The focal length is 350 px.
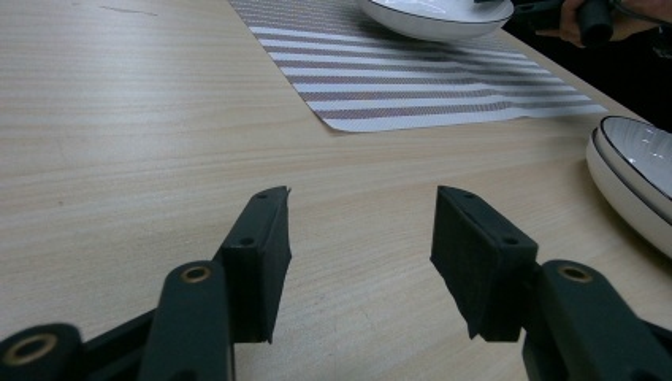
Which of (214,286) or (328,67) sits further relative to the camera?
(328,67)

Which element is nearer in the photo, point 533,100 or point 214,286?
point 214,286

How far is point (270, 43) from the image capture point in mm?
286

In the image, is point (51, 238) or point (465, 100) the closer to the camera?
point (51, 238)

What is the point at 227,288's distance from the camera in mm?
70

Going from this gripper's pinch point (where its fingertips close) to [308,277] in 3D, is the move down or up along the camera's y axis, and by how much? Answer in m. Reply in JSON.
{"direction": "down", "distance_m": 0.028}

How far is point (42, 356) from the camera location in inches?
1.95

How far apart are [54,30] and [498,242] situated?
0.879 feet

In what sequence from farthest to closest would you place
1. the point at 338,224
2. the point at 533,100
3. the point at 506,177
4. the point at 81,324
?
the point at 533,100, the point at 506,177, the point at 338,224, the point at 81,324

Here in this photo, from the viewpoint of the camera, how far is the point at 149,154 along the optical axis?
16.3cm

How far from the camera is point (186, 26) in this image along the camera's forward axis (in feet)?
0.861

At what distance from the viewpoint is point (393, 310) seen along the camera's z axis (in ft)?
0.475

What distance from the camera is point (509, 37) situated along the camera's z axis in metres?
0.593

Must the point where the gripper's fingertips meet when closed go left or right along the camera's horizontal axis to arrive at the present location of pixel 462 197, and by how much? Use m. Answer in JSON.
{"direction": "right", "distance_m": 0.024}

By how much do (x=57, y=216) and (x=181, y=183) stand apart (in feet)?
0.152

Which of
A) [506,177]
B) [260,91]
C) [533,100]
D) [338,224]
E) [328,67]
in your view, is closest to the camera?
[338,224]

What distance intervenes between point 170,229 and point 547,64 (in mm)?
605

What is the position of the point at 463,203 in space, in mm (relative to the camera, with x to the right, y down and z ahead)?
(33, 3, 89)

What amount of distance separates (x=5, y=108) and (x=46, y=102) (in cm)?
1.5

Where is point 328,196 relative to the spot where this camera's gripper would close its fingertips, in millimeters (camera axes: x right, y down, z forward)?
(-13, -5, 67)

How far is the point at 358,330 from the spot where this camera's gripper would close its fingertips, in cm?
5.1

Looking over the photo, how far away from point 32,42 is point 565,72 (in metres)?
0.646

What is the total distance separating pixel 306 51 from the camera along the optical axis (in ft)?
0.970

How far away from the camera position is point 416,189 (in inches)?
8.18

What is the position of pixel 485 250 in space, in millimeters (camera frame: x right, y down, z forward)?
(32, 13, 74)

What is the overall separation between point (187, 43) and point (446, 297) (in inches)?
9.32

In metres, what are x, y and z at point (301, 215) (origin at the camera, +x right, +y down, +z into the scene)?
(-0.017, 0.012, 0.166)
